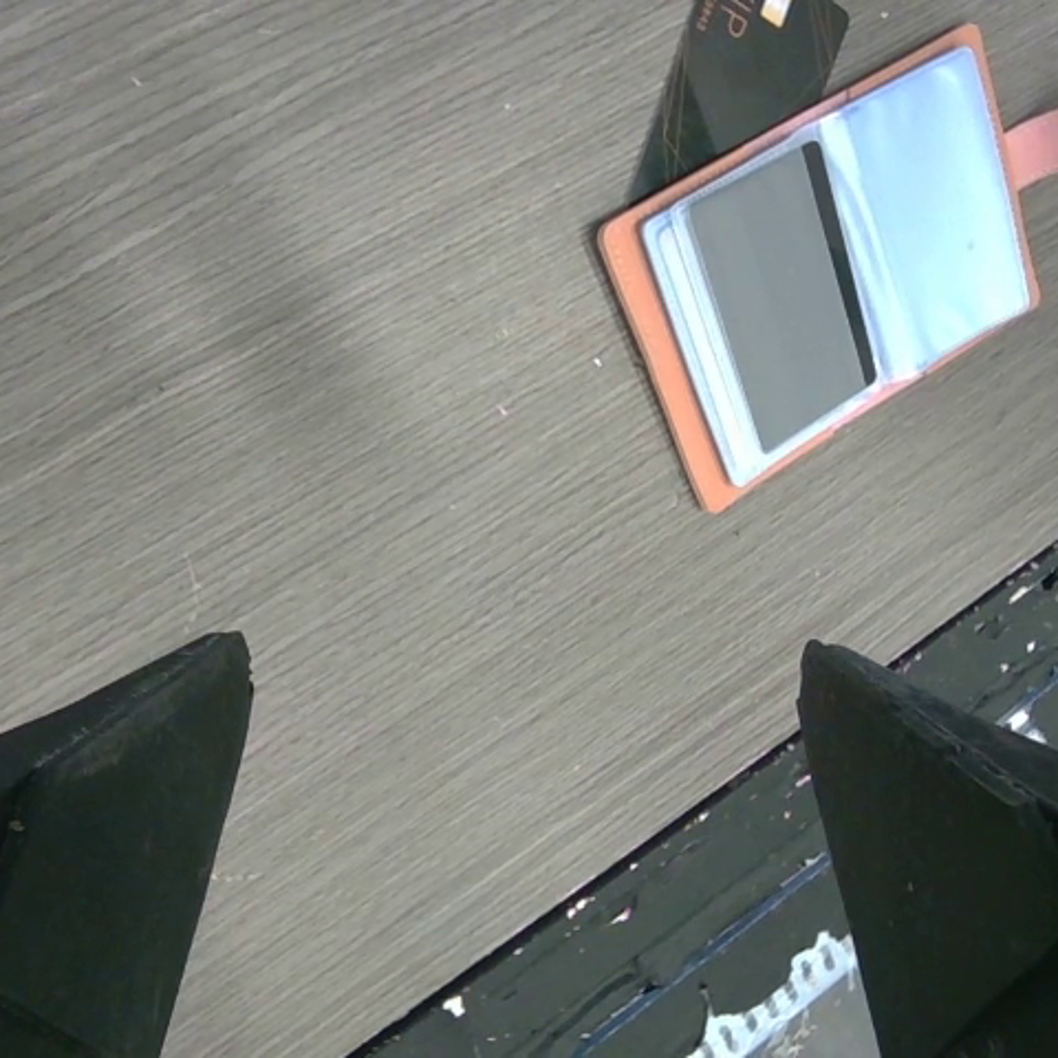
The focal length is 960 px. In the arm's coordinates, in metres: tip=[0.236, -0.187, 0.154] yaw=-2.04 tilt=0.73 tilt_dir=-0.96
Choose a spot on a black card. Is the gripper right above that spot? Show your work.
Black card: pixel (761, 45)
Going straight down, the gripper lands at: (330, 487)
Error right in the picture ≈ 0.137 m
Error up in the picture ≈ 0.130 m
Picture right, in the arm's axes = (cos(yaw), sin(yaw)) = (cos(-2.04), sin(-2.04)) = (-0.452, -0.892)
Picture up, in the arm's axes = (-sin(yaw), cos(yaw)) = (0.892, -0.452)
Move = error right × picture right + error up × picture up = 0.137 × (-0.452, -0.892) + 0.130 × (0.892, -0.452) = (0.054, -0.181) m
Goal = tip + move = (0.236, -0.187) + (0.054, -0.181) = (0.290, -0.368) m
Distance to move = √(0.054² + (-0.181)²) = 0.189 m
Lined up (within 0.02 m)? 0.189 ≥ 0.02, so no
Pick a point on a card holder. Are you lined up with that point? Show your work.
Card holder: pixel (821, 265)
Going straight down, the gripper lands at: (330, 487)
Error right in the picture ≈ 0.161 m
Error up in the picture ≈ 0.064 m
Picture right, in the arm's axes = (cos(yaw), sin(yaw)) = (cos(-2.04), sin(-2.04)) = (-0.452, -0.892)
Picture up, in the arm's axes = (-sin(yaw), cos(yaw)) = (0.892, -0.452)
Move = error right × picture right + error up × picture up = 0.161 × (-0.452, -0.892) + 0.064 × (0.892, -0.452) = (-0.016, -0.173) m
Goal = tip + move = (0.236, -0.187) + (-0.016, -0.173) = (0.220, -0.360) m
Distance to move = √((-0.016)² + (-0.173)²) = 0.174 m
Lined up (within 0.02 m)? 0.174 ≥ 0.02, so no
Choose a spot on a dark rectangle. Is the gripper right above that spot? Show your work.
Dark rectangle: pixel (768, 232)
Going straight down, the gripper lands at: (330, 487)
Error right in the picture ≈ 0.139 m
Error up in the picture ≈ 0.074 m
Picture right, in the arm's axes = (cos(yaw), sin(yaw)) = (cos(-2.04), sin(-2.04)) = (-0.452, -0.892)
Picture up, in the arm's axes = (-sin(yaw), cos(yaw)) = (0.892, -0.452)
Move = error right × picture right + error up × picture up = 0.139 × (-0.452, -0.892) + 0.074 × (0.892, -0.452) = (0.003, -0.157) m
Goal = tip + move = (0.236, -0.187) + (0.003, -0.157) = (0.239, -0.344) m
Distance to move = √(0.003² + (-0.157)²) = 0.157 m
Lined up (within 0.02 m)? 0.157 ≥ 0.02, so no
